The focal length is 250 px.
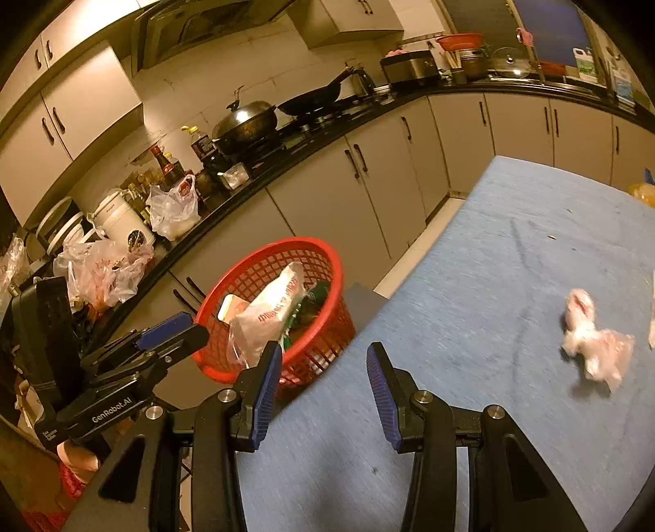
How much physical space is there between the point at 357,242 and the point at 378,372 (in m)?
1.008

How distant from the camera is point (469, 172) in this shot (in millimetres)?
1260

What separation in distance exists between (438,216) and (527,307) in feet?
4.712

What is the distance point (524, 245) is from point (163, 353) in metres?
0.380

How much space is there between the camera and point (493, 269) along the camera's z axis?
0.763ft

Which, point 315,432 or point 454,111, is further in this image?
point 454,111

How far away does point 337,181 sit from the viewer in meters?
0.897

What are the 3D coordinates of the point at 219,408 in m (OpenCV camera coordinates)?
(-0.034, 0.041, 0.069)

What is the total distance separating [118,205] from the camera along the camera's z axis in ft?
2.108

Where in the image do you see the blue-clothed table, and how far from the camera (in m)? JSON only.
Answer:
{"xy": [512, 262], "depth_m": 0.226}

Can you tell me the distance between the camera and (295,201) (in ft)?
2.687

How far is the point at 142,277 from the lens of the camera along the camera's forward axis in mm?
577

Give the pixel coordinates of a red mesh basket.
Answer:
(246, 270)

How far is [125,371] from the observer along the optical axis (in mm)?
121

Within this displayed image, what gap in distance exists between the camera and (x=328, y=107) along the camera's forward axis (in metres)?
1.003

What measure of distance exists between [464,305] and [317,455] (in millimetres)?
200

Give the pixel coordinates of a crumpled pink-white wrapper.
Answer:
(594, 344)

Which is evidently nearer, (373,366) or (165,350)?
(373,366)

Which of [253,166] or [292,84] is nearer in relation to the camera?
[253,166]

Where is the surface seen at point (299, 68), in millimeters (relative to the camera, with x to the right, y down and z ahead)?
(-138, -1275, 1081)
